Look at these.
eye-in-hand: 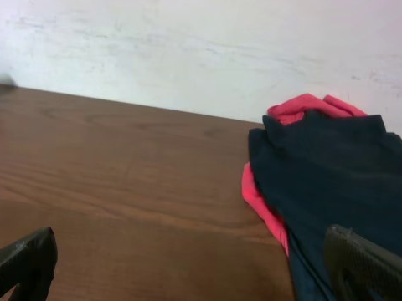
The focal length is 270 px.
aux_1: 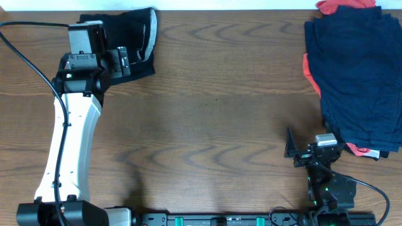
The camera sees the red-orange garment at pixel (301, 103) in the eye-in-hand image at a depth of 0.568 meters.
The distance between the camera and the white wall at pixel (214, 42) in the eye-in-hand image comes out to 0.544 meters.
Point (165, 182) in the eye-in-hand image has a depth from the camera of 0.393 meters.
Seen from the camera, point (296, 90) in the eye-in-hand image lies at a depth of 0.581 meters.
